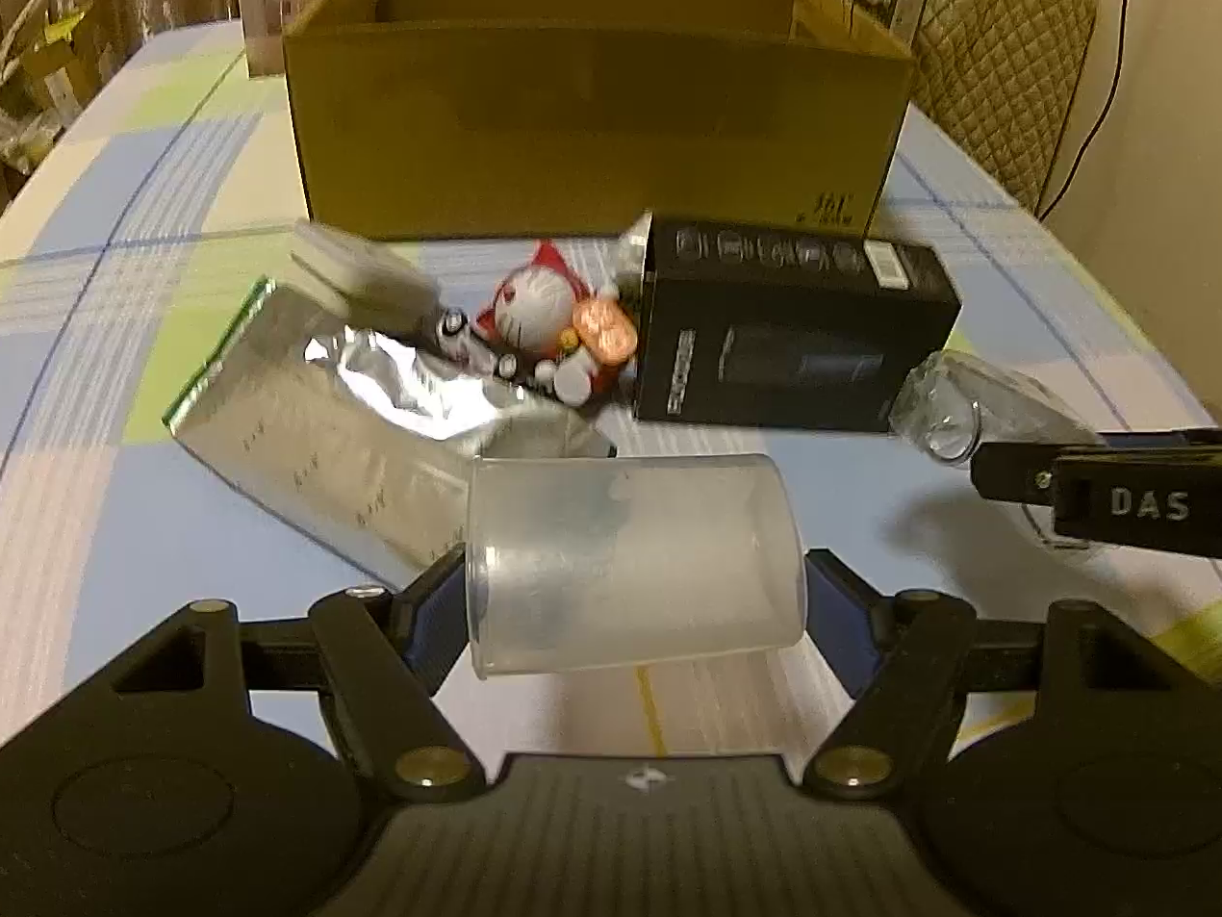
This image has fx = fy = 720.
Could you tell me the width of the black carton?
3.3 inches

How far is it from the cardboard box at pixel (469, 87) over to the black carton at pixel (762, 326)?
7.3 inches

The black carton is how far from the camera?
10.7 inches

